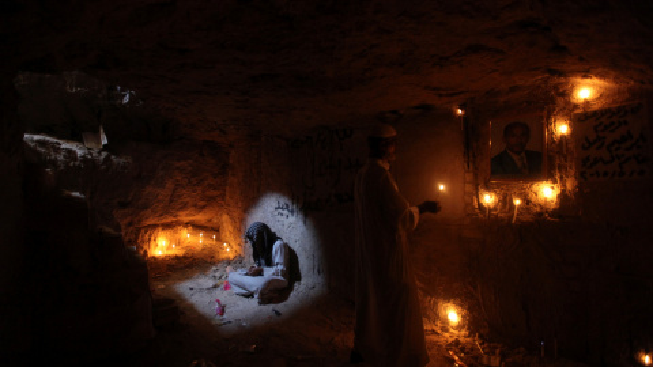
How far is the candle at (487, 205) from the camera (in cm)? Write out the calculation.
Edge pixels: (486, 193), (488, 218)
Physical span ≈ 28.9 cm
Span in the image = √((488 − 486)² + (218 − 193)²) = 25 px
Focal length ≈ 310 px
Distance = focal length × physical span ÷ span in the image = 310 × 28.9 ÷ 25 = 358.4 cm
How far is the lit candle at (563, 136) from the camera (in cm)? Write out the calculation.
Edge pixels: (564, 122), (564, 155)
Physical span ≈ 33.4 cm
Span in the image = 155 − 122 = 33 px
Distance = focal length × physical span ÷ span in the image = 310 × 33.4 ÷ 33 = 313.8 cm
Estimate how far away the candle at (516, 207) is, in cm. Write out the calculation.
Edge pixels: (516, 198), (514, 223)
Physical span ≈ 27.9 cm
Span in the image = √((516 − 514)² + (223 − 198)²) = 25 px
Distance = focal length × physical span ÷ span in the image = 310 × 27.9 ÷ 25 = 346.0 cm
